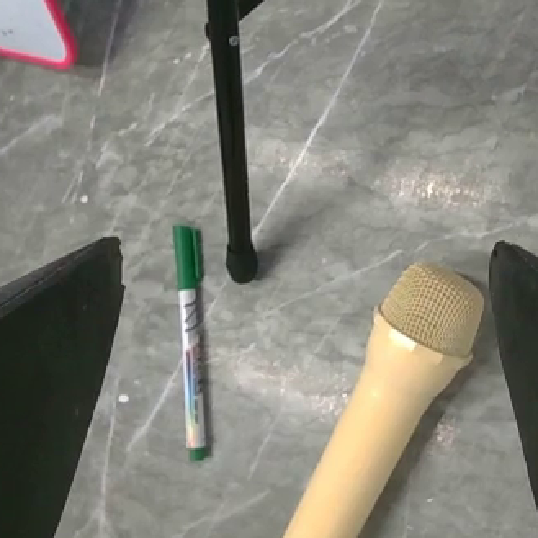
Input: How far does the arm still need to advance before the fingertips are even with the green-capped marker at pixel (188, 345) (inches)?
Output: 3.5 in
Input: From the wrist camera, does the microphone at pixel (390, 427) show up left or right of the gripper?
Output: right
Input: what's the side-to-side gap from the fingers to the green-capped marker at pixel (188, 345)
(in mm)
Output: left by 80 mm
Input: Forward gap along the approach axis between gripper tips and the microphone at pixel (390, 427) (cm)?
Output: 1.9 cm
